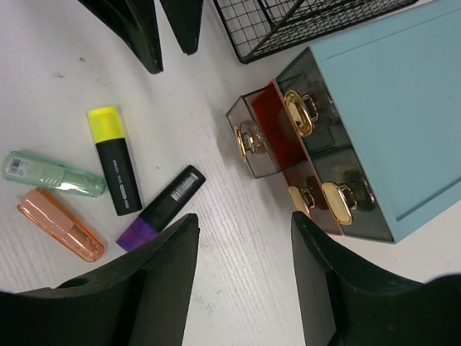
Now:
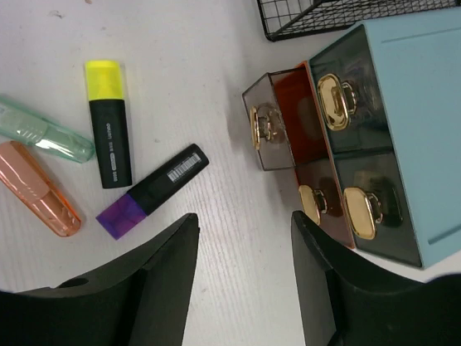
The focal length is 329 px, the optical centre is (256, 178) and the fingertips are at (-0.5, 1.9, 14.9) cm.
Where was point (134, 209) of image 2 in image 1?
[147, 230]
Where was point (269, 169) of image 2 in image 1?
[260, 176]
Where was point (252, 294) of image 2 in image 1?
[262, 290]
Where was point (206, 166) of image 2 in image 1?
[203, 183]
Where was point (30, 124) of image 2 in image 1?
[50, 172]
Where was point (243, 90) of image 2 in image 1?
[226, 110]
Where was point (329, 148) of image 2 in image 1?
[305, 150]
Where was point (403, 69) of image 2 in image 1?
[350, 77]
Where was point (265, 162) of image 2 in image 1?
[255, 170]
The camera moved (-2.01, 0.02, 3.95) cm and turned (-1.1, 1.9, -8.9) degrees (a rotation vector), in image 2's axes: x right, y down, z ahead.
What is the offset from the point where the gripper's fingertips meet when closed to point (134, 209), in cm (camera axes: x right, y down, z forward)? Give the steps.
Match in image 1: (147, 230)
Lens distortion: small
Corrected for the turn = (147, 230) rotated by (1.1, -1.9, 8.9) degrees = (129, 206)
Disparity in x = 129 - 134 = -5 px, too small to triangulate
Depth by eye ≈ 27.0 cm
Right of the camera = (x - centre x) × depth / focal length = (134 - 256) × 27.0 / 329 = -10.0 cm
Down from the camera = (y - centre y) × depth / focal length = (209 - 178) × 27.0 / 329 = 2.5 cm
From the fingertips = (right, down, depth) - fingertips = (-10.0, 2.5, 27.0) - (-0.5, 1.9, 14.9) = (-9.5, 0.6, 12.1) cm
Between the fingers? no
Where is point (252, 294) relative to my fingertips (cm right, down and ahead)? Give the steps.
Match in image 1: (262, 290)
Lens distortion: small
Corrected for the turn = (262, 290) rotated by (1.1, -1.9, 8.9) degrees = (234, 282)
Disparity in x = 234 - 252 = -18 px
Pixels from centre = 234 - 256 = -22 px
Depth = (focal length × move right - pixels from centre × move ahead) / disparity = (329 × (-2.01) - (-22) × 3.95) / (-18) = (-661.29 - (-86.9)) / (-18) = -574.39 / (-18) = 31.9 cm
Right of the camera ≈ -0.4 cm
Down from the camera ≈ 11.4 cm
From the fingertips = (right, down, depth) - fingertips = (-0.4, 11.4, 31.9) - (-0.5, 1.9, 14.9) = (0.1, 9.5, 17.0) cm
Between the fingers? no
